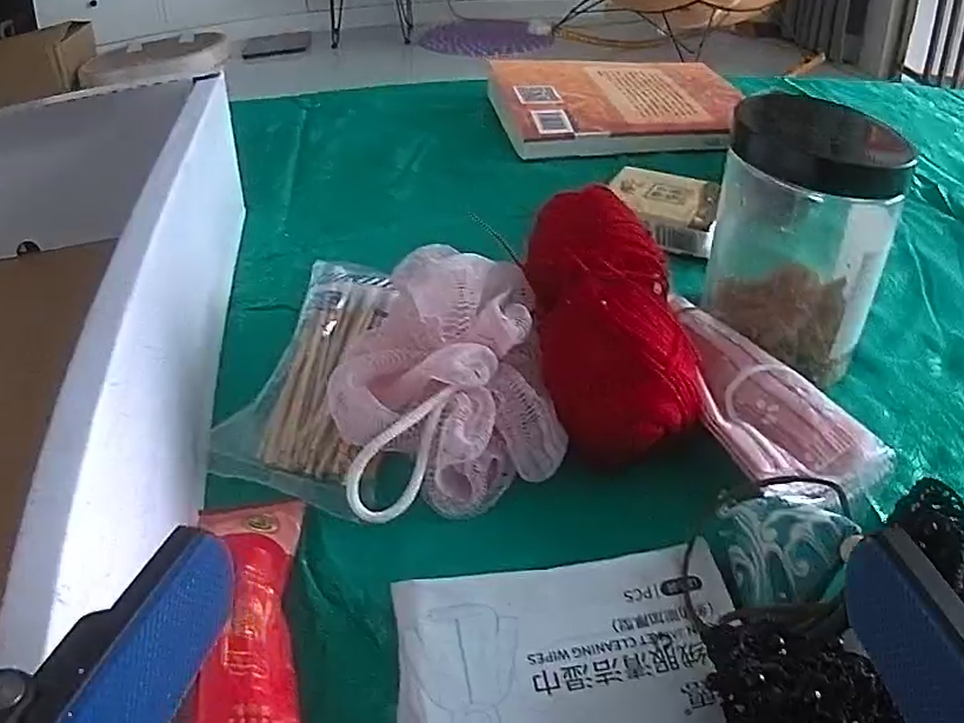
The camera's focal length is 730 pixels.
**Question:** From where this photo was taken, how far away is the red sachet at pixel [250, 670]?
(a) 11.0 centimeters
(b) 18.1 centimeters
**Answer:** b

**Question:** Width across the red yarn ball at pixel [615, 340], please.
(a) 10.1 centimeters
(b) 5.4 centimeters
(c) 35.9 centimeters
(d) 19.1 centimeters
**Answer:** b

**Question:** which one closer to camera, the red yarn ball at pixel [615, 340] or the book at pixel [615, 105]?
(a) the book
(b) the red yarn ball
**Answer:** b

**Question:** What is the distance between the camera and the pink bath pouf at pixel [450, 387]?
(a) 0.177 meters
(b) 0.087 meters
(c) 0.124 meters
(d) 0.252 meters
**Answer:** d

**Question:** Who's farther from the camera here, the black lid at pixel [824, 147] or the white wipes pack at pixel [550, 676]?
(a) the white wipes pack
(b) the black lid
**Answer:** b

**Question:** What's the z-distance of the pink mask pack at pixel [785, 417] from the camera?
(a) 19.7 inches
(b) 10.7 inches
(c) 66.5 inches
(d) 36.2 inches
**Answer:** b

